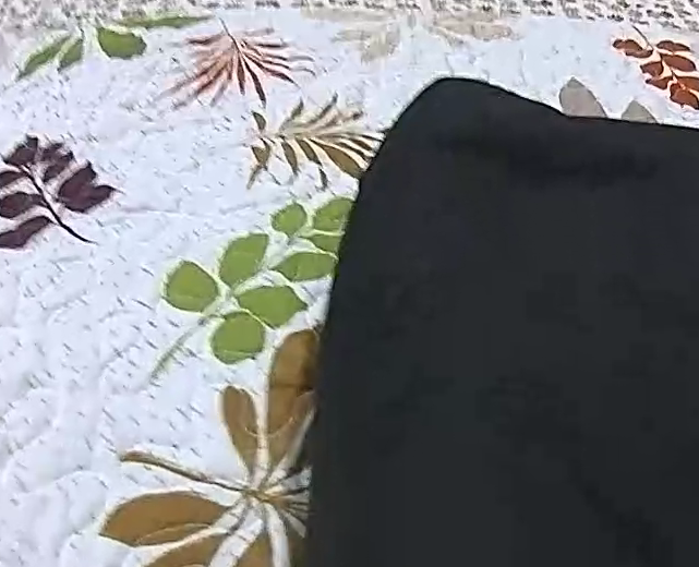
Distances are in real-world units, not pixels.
As the crow flies, point x=357, y=422 to point x=603, y=2 is 47.0 cm.
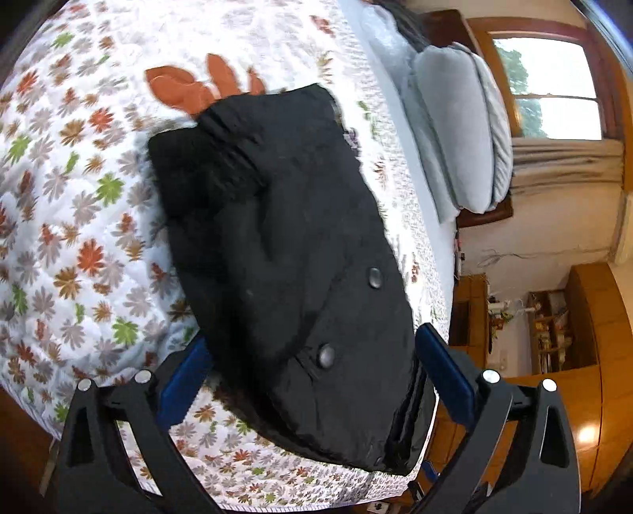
As the crow flies, point x=169, y=274 to point x=503, y=324 is 340.4 cm.
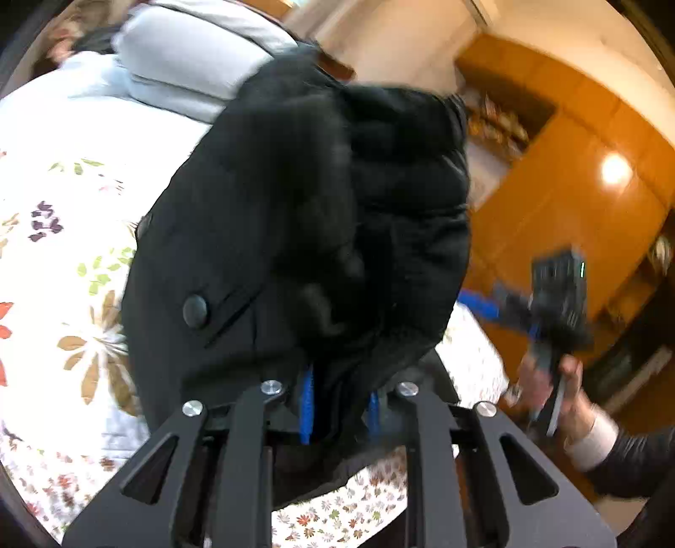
As the crow flies, point x=473, y=111 to point x=494, y=184 is 97.6 cm.
